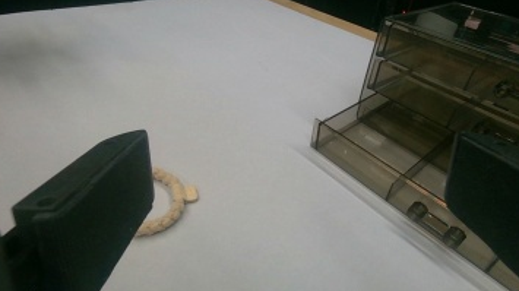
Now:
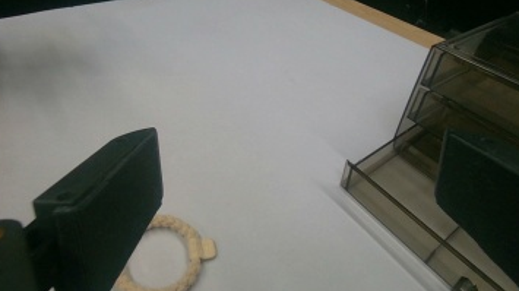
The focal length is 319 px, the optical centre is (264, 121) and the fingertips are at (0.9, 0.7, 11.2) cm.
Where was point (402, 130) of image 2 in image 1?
[364, 98]
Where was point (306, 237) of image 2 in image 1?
[280, 184]
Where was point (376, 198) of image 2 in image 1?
[342, 153]
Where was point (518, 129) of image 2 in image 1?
[460, 88]
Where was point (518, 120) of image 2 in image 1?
[461, 80]
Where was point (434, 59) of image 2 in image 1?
[384, 33]
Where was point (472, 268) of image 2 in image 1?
[422, 190]
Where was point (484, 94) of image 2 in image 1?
[434, 61]
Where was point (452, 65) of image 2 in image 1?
[401, 40]
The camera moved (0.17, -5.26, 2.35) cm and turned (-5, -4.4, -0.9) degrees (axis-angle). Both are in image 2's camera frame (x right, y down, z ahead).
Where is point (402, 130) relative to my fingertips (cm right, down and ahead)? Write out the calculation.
In image 1: (364, 98)
Lens distortion: small
Without the rotation = (364, 98) rotated by (5, 4.4, 0.9) degrees = (393, 71)
Disparity in y = 71 - 130 = -59 px
Pixels from centre = 71 - 121 = -50 px
Depth = (focal length × move down - pixels from centre × move ahead) / disparity = (319 × (-5.26) - (-50) × 2.35) / (-59) = (-1677.94 - (-117.5)) / (-59) = -1560.44 / (-59) = 26.4 cm
Right of the camera = (x - centre x) × depth / focal length = (402 - 264) × 26.4 / 319 = 11.4 cm
Down from the camera = (y - centre y) × depth / focal length = (130 - 121) × 26.4 / 319 = 0.7 cm
Offset = (right, down, depth) - fingertips = (11.4, 0.7, 26.4) - (0.9, 0.7, 11.2) = (10.5, 0.0, 15.2) cm
If I closed now, would that point be between the fingertips? no
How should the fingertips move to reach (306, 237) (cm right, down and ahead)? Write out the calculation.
In image 1: (280, 184)
Lens distortion: small
Without the rotation = (280, 184) rotated by (5, 4.4, 0.9) degrees = (304, 156)
Disparity in y = 156 - 237 = -81 px
Pixels from centre = 156 - 121 = 35 px
Depth = (focal length × move down - pixels from centre × move ahead) / disparity = (319 × (-5.26) - 35 × 2.35) / (-81) = (-1677.94 - 82.25) / (-81) = -1760.19 / (-81) = 21.7 cm
Right of the camera = (x - centre x) × depth / focal length = (306 - 264) × 21.7 / 319 = 2.9 cm
Down from the camera = (y - centre y) × depth / focal length = (237 - 121) × 21.7 / 319 = 7.9 cm
Offset = (right, down, depth) - fingertips = (2.9, 7.9, 21.7) - (0.9, 0.7, 11.2) = (2.0, 7.2, 10.5) cm
If I closed now, would that point be between the fingertips? no
